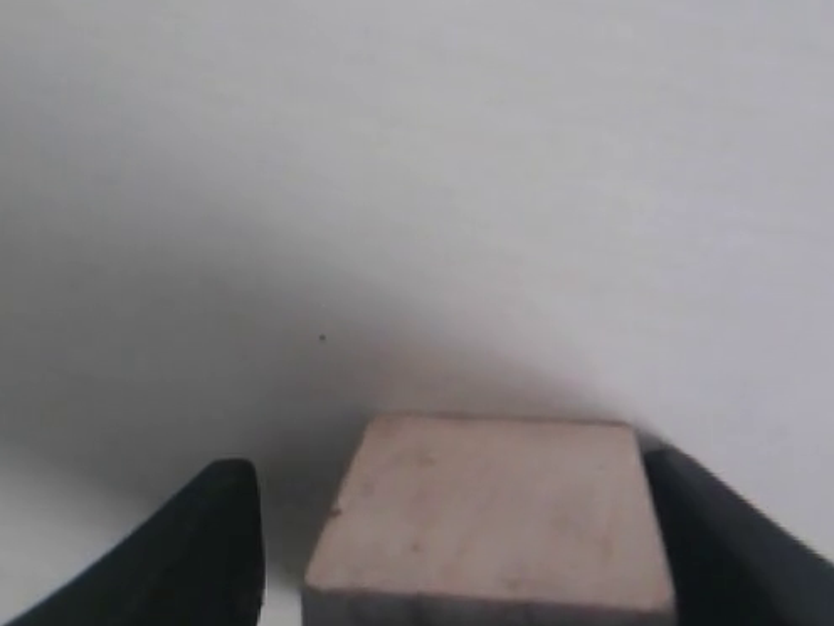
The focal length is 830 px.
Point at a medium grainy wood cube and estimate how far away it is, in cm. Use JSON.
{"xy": [490, 584], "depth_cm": 8.7}
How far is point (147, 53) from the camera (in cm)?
11.3
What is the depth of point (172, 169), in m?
0.117
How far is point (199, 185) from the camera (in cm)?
11.8
